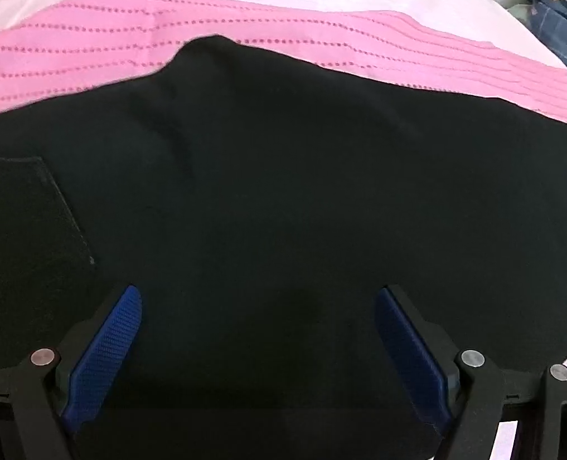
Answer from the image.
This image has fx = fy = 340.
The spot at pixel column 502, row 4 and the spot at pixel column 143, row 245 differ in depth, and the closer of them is the spot at pixel column 143, row 245.
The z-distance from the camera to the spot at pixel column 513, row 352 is 15cm.
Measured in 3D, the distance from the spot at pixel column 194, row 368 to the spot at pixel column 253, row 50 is 17cm.
